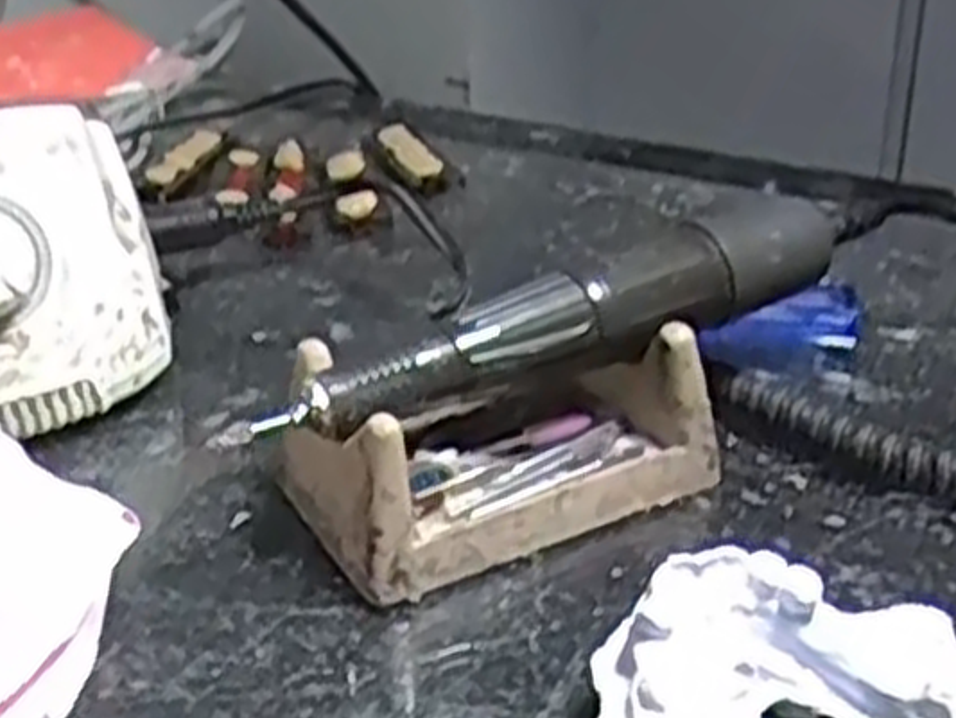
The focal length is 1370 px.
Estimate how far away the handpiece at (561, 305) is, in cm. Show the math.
Edge pixels: (220, 446), (827, 213)
True size ≈ 15.8 cm
Size in pixels = √((827 - 220)² + (446 - 213)²) = 650 px
Depth = focal length × true size / size in pixels = 1370 × 15.8 / 650 = 33.3 cm
